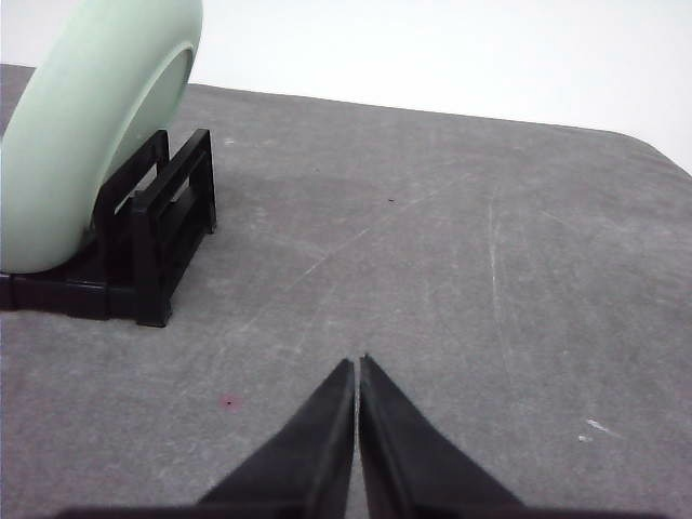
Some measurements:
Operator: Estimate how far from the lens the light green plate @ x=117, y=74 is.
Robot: approximately 0.209 m
